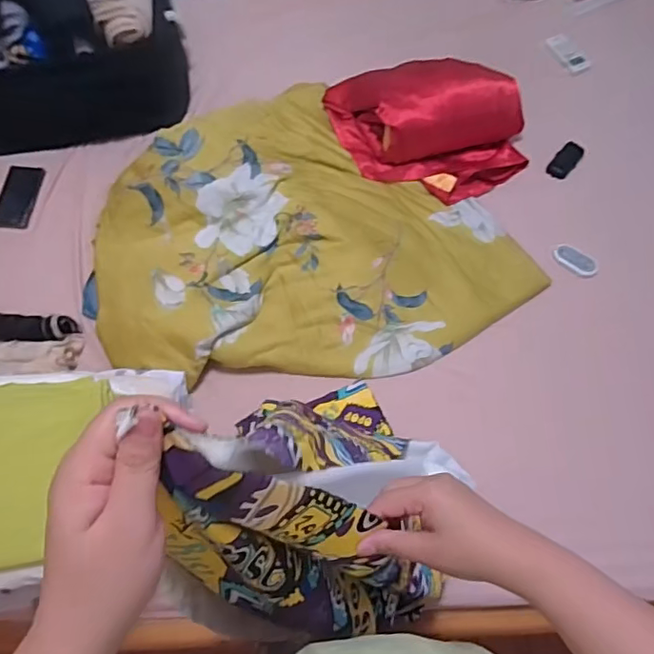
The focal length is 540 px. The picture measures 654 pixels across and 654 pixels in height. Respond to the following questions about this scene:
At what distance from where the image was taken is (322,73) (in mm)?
1551

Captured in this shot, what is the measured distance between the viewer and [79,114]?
1645mm

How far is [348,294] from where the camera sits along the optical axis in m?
1.046

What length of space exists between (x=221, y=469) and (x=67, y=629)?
0.329ft

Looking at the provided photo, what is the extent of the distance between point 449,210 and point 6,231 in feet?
3.013

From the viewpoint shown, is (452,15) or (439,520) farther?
(452,15)

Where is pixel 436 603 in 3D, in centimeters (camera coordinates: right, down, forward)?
(16.8, 42.4, 79.5)

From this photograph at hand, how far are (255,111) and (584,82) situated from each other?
84.3 cm

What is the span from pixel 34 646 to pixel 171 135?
3.480 ft

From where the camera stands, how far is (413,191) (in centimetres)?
120.0

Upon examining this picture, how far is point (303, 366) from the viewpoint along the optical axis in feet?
3.354

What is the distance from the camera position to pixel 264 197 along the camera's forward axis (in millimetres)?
1109

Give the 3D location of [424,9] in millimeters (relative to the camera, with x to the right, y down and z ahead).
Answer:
(277, -885, 1582)

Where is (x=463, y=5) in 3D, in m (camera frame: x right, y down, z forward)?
(0.385, -0.894, 1.572)

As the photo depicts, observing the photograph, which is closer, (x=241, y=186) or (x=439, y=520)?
(x=439, y=520)

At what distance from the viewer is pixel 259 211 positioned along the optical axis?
43.95 inches

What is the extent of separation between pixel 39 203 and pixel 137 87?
639mm

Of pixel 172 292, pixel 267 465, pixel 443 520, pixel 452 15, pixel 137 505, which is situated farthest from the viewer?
pixel 452 15

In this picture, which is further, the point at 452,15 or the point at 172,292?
the point at 452,15

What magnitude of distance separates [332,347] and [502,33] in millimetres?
1116

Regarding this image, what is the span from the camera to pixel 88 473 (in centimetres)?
27.2

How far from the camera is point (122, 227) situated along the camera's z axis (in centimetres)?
112.9

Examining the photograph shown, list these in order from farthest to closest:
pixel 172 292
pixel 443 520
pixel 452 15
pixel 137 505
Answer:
pixel 452 15
pixel 172 292
pixel 443 520
pixel 137 505
